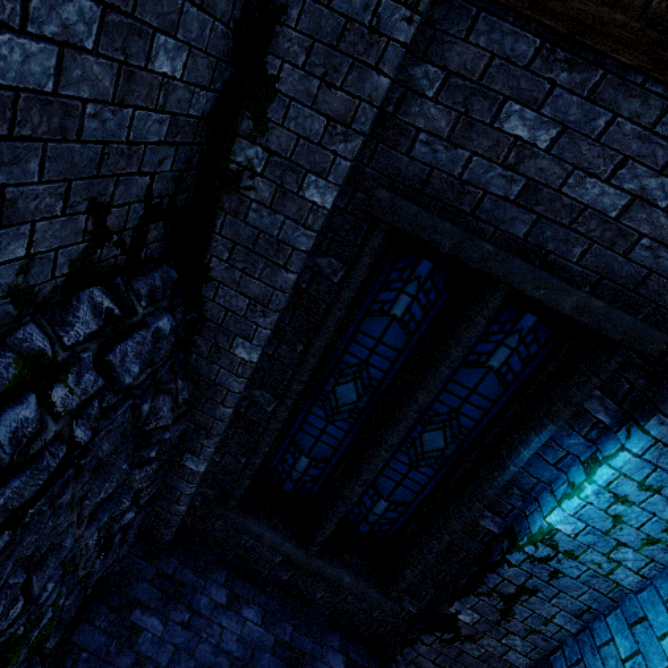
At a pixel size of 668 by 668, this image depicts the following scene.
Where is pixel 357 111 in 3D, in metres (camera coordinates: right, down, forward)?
(0.14, -1.49, 2.77)

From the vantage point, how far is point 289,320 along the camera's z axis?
378 cm

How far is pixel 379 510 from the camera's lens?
4.93m

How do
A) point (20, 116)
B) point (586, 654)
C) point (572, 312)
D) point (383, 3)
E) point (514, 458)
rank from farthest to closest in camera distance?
point (586, 654)
point (514, 458)
point (572, 312)
point (383, 3)
point (20, 116)

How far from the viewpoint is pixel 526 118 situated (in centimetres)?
290

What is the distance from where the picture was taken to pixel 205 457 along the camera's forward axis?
13.9 feet

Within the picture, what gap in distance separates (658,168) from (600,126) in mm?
475

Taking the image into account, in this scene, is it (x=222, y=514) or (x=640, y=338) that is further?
(x=222, y=514)

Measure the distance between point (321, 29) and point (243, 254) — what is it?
5.27 ft

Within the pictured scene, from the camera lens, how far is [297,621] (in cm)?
502

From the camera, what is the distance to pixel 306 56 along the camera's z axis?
268 cm

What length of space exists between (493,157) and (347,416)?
109 inches

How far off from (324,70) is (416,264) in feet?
5.66

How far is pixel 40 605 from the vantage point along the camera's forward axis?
2933 millimetres

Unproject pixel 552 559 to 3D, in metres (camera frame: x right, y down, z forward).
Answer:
(1.89, 1.96, 3.96)

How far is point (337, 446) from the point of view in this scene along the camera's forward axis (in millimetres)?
4686

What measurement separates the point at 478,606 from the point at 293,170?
14.4 ft

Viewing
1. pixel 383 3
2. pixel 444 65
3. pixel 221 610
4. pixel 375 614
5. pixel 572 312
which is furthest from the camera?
pixel 375 614

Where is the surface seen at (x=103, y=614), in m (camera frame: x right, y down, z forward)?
(-2.28, 2.75, 4.12)

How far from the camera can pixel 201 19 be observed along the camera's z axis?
2.29 m

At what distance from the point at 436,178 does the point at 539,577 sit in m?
3.63

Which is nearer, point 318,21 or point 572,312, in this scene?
point 318,21

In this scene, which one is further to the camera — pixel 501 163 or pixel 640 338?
pixel 640 338
